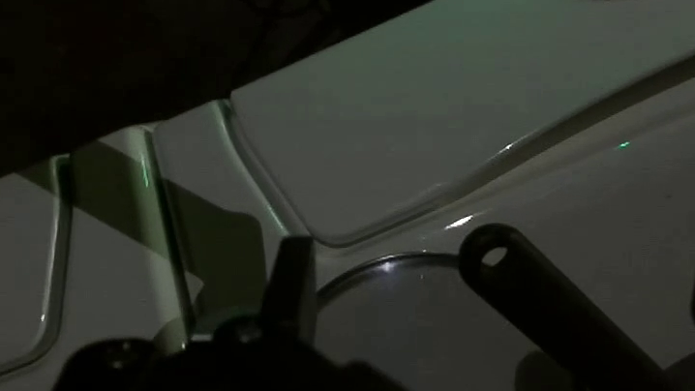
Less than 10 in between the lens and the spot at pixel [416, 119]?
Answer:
no
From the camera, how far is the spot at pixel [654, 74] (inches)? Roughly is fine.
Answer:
16 in from the camera.
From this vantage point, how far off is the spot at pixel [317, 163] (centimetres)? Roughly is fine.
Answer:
Looks like 45 cm.
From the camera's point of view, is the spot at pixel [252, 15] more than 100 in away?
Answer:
no
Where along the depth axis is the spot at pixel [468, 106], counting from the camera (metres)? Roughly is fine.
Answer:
0.44 m, roughly.
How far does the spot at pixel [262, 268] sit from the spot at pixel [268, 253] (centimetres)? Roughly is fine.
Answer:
About 1 cm, straight-line.
